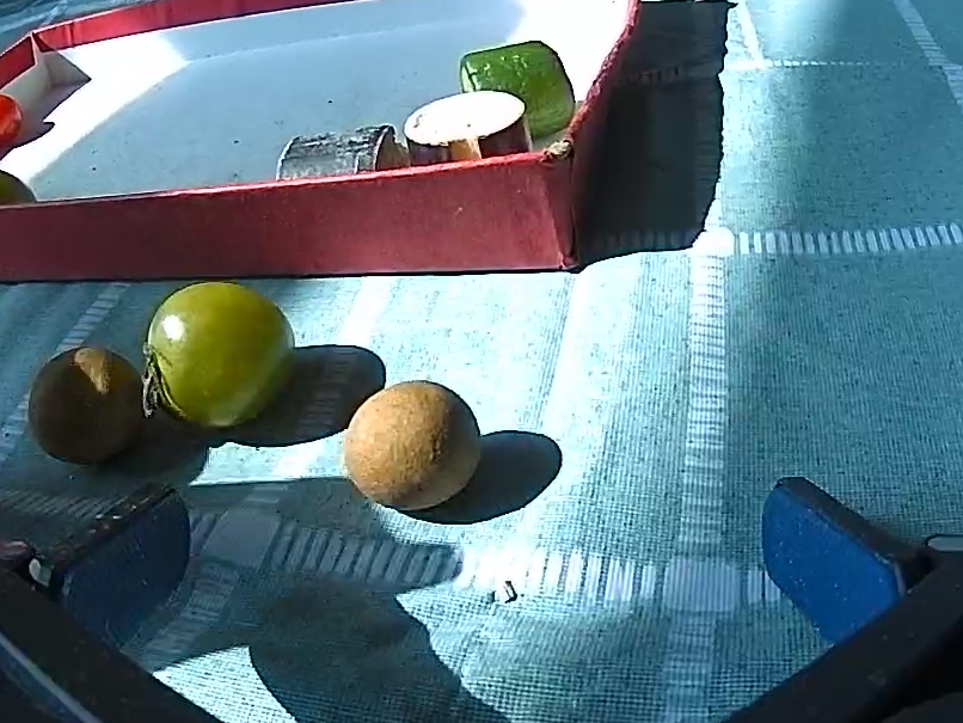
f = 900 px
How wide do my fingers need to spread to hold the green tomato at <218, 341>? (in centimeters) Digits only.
3.5

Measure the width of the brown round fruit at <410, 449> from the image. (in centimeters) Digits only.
2.6

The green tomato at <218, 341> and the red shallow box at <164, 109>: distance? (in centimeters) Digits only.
22.5

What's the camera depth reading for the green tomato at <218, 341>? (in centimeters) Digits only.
19.9

